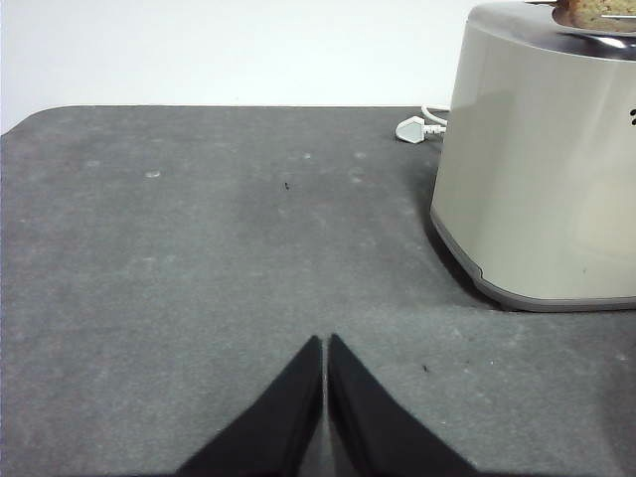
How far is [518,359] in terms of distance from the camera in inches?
11.18

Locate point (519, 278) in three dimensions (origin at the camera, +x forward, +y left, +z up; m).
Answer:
(0.294, -0.126, -0.026)

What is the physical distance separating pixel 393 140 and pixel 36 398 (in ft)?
1.606

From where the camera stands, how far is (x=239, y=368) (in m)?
0.270

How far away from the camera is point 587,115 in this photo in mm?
232

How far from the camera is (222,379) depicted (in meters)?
0.264

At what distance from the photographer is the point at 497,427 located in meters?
0.243

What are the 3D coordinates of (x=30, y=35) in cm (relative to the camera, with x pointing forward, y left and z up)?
(62.1, 40.7, 28.1)

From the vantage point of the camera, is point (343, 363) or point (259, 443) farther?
point (343, 363)

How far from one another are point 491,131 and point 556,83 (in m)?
0.053

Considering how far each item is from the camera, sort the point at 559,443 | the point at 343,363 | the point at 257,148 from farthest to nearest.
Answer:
the point at 257,148
the point at 559,443
the point at 343,363

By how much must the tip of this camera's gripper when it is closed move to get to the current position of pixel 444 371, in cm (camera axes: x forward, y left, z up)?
(15.0, -7.1, -5.0)

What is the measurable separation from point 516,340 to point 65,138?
0.562 meters

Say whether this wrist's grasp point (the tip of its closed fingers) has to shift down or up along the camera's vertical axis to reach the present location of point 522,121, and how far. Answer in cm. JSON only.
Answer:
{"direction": "up", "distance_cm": 9.6}

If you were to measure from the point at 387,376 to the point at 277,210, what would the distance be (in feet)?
0.706

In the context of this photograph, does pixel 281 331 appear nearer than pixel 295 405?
No

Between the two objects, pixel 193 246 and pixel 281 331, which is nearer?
pixel 281 331

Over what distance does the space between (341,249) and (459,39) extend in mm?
494

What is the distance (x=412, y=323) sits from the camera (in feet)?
1.007

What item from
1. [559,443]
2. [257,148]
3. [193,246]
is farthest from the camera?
[257,148]

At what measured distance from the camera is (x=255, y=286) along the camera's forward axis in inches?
13.18

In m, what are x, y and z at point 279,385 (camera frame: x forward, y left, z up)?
(0.091, 0.009, -0.029)

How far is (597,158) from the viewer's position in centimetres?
24.2

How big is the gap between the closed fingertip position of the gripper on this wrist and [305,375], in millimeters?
25

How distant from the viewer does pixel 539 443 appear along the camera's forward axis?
0.236 meters

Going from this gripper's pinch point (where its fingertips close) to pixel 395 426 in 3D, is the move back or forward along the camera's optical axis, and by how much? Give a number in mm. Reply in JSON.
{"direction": "back", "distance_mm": 45}

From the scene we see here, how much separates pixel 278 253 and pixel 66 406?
0.593ft
